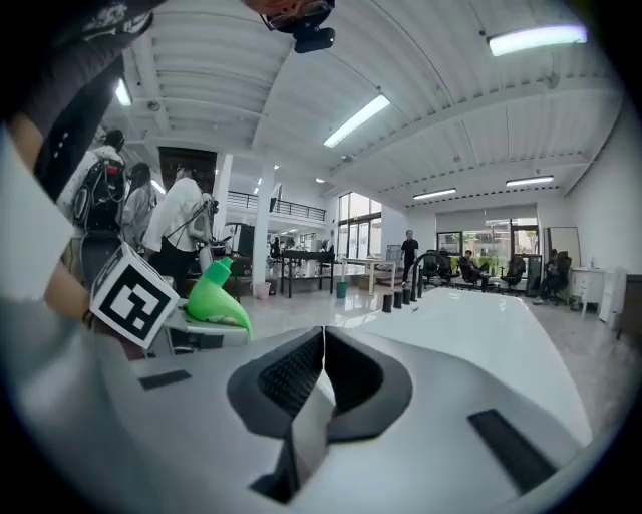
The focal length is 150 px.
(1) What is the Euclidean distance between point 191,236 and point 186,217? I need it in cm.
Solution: ~13.6cm
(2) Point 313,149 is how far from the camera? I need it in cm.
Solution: About 270.2cm from the camera.
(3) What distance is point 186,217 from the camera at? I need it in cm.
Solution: The camera is 80.5cm from point 186,217.
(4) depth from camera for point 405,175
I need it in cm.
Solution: 326.4cm or so.
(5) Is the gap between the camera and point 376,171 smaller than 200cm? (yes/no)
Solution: no
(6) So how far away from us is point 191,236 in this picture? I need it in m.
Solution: Point 191,236 sits about 0.852m away.
